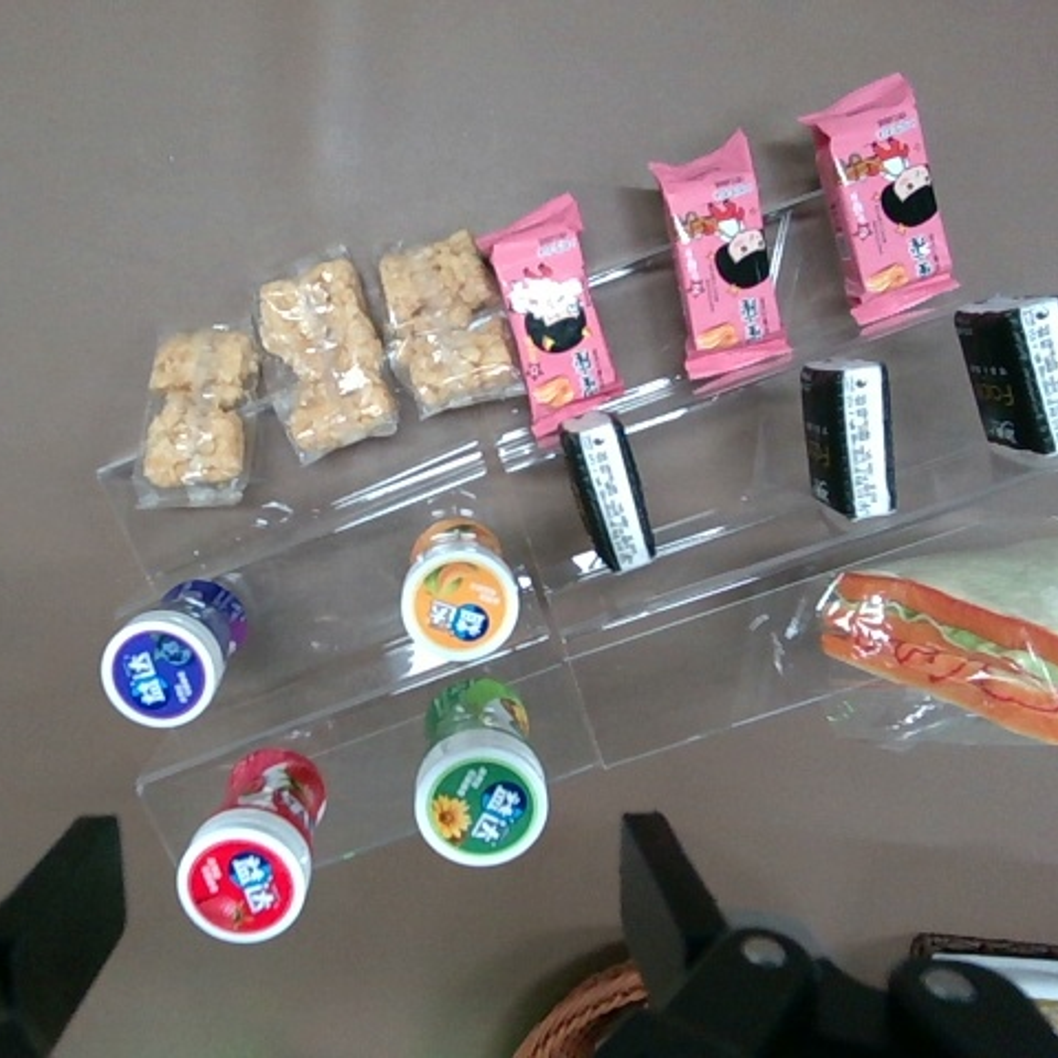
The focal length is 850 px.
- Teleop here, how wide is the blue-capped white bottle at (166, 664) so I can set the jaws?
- approx. 5.0cm
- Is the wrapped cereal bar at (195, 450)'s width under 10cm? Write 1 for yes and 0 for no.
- 1
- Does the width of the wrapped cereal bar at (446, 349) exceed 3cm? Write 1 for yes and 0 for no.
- 1
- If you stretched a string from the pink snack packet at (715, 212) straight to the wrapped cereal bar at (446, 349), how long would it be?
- approx. 16.3cm
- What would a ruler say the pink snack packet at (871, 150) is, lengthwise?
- approx. 11.8cm
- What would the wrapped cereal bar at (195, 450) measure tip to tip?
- approx. 11.0cm
